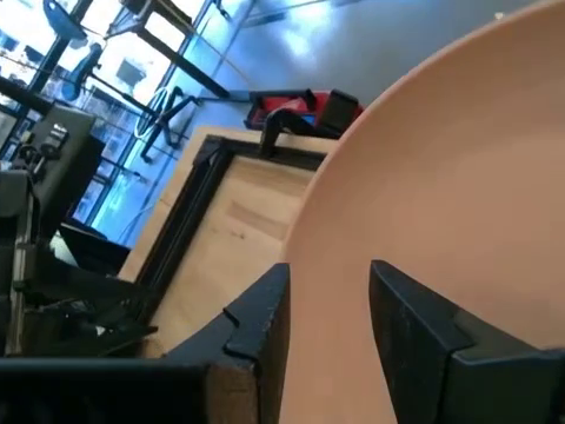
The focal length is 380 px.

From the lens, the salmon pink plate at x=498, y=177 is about fourteen centimetres away.
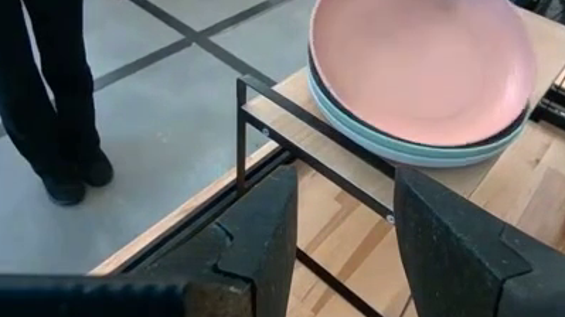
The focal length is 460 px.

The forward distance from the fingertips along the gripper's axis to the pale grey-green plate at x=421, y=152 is twenty-one centimetres.
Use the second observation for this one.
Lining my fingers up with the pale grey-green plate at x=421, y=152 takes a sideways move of seven centimetres right.
